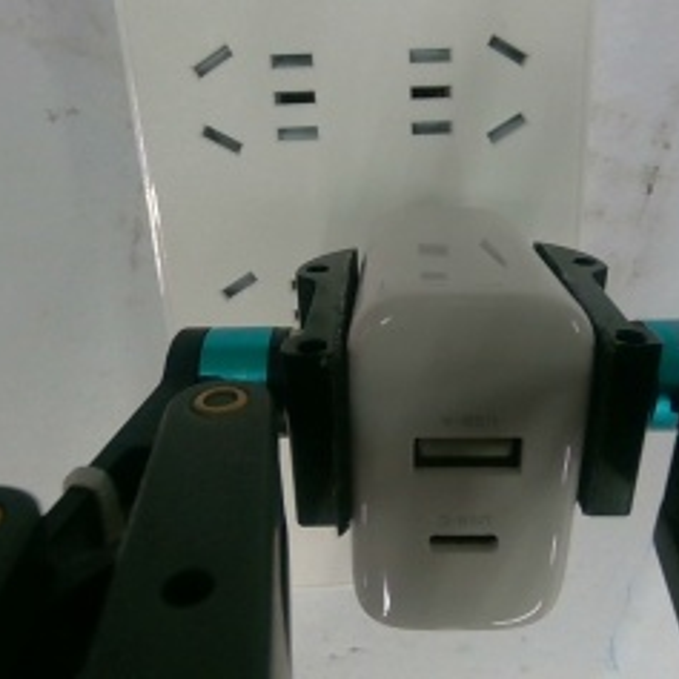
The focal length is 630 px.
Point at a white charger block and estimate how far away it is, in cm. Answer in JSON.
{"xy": [468, 330], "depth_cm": 8.0}
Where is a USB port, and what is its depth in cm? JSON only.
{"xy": [439, 454], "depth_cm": 8.6}
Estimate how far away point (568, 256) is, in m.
0.12
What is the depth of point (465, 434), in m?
0.09
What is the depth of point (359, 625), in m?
0.19
